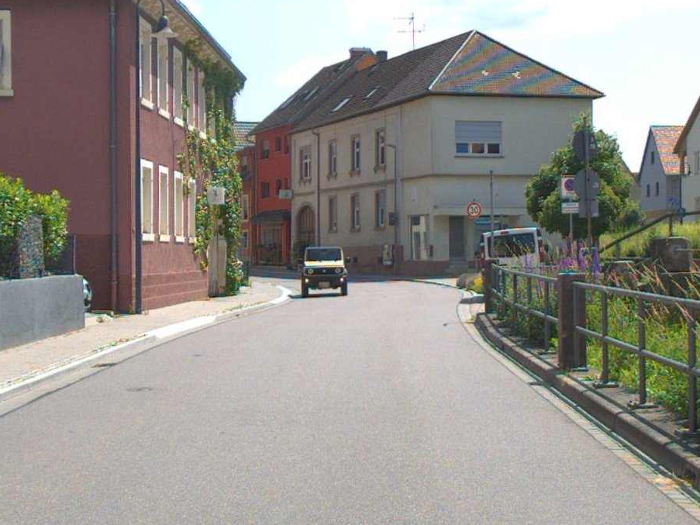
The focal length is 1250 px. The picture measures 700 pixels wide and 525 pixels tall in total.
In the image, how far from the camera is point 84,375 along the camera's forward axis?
50.5 ft

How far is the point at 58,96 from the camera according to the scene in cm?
2877

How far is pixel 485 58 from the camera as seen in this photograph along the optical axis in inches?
2572

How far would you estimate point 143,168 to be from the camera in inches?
1205

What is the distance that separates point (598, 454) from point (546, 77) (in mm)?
56806

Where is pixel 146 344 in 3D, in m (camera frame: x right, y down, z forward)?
(-3.35, 1.29, 20.75)

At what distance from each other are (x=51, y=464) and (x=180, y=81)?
27.3 meters

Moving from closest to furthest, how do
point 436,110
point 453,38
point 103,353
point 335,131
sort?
point 103,353, point 436,110, point 453,38, point 335,131

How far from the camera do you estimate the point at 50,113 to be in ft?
94.3

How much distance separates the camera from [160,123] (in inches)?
1272

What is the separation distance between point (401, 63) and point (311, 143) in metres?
8.04

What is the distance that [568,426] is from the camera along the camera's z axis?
36.3ft

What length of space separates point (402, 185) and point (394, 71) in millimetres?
10307

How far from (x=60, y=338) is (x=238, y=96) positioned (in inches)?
943

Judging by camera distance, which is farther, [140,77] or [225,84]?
[225,84]

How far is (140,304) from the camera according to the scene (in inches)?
1140

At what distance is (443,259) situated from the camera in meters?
62.8

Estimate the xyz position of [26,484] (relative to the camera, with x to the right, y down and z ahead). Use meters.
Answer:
(-2.10, 1.37, 8.16)

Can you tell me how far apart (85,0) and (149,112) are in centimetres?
320

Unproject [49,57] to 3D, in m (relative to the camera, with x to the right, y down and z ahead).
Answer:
(-6.88, -4.47, 28.73)

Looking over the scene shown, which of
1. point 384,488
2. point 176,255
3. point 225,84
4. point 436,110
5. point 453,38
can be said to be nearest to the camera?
point 384,488

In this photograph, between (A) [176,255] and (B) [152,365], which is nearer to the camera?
(B) [152,365]

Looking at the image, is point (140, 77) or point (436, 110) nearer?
point (140, 77)
